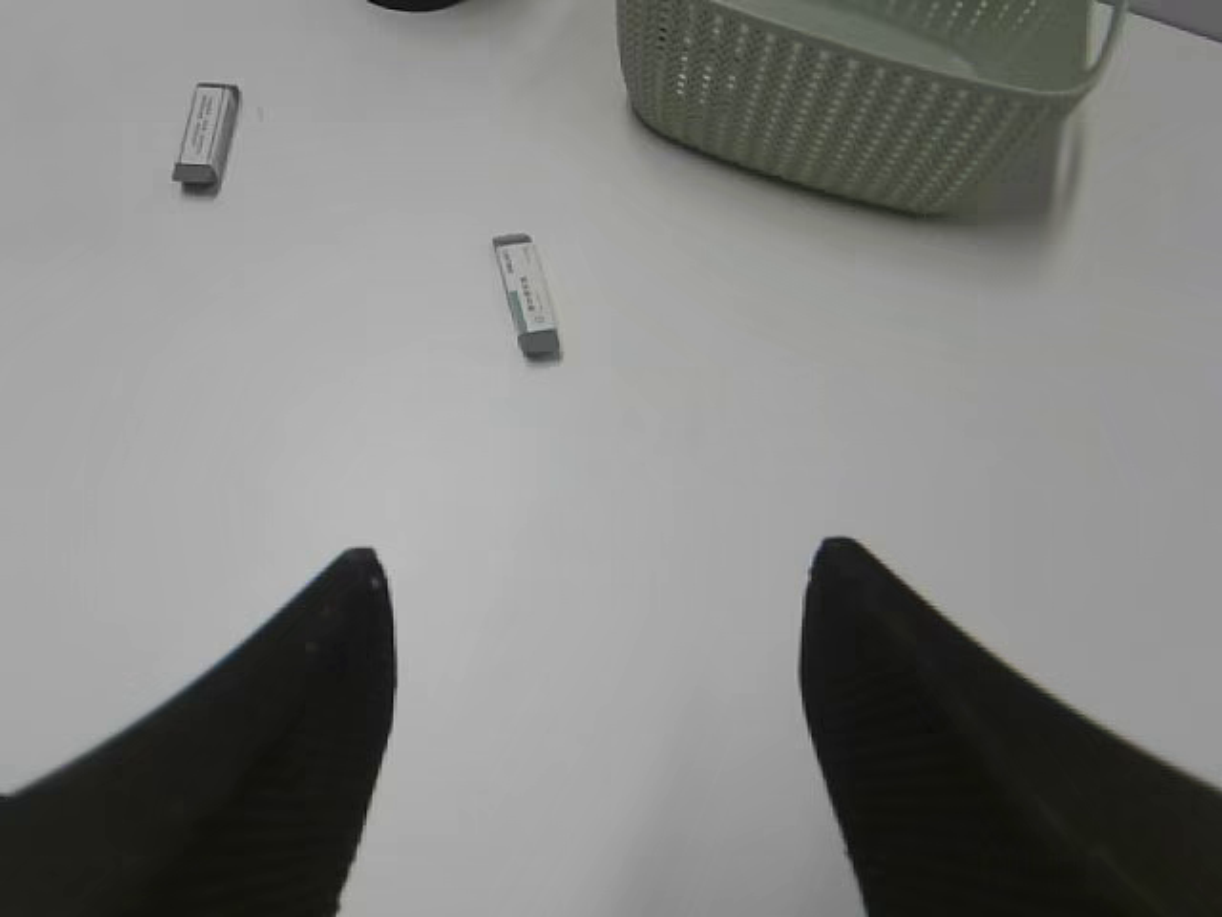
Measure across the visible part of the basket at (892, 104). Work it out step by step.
Real size ≈ 18.3 cm
Edges: (634, 106), (1072, 106)
Apparent size = 1072 − 634 = 438 px
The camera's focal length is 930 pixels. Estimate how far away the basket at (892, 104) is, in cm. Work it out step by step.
Distance = focal length × real size ÷ apparent size = 930 × 18.3 ÷ 438 = 38.9 cm
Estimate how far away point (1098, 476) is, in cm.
38.9
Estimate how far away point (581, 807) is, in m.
0.311
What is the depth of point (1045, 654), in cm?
35.2
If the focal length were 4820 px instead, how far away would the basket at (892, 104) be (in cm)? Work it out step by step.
Distance = focal length × real size ÷ apparent size = 4820 × 18.3 ÷ 438 = 201.4 cm
